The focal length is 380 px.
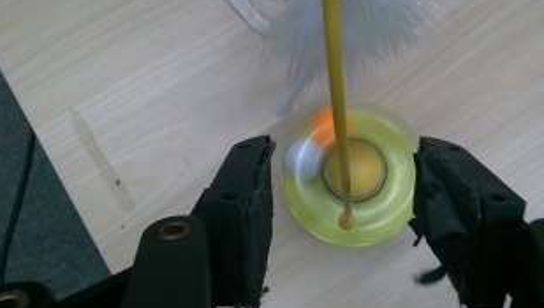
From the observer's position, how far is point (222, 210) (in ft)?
0.25

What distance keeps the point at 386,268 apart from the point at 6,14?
346 millimetres

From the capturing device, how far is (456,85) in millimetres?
276

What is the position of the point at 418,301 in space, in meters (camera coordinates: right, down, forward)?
(0.102, 0.104, 0.259)

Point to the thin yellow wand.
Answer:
(335, 76)

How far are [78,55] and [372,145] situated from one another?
9.21 inches

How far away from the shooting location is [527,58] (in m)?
0.27

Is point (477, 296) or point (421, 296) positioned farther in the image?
point (421, 296)

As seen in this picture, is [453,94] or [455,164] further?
[453,94]

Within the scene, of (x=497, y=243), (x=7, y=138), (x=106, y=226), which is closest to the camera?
(x=497, y=243)

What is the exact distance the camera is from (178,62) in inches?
11.73

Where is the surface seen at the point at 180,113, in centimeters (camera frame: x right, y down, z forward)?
(-6.7, -3.0, 29.2)

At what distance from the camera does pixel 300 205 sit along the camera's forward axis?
0.762 feet

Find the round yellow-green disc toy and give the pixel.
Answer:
(349, 176)

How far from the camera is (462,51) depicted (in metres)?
0.28

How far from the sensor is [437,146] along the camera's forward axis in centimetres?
9.5

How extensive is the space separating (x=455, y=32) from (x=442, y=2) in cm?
2.6

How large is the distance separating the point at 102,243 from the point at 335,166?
0.583ft

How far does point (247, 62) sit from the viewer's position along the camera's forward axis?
293 mm
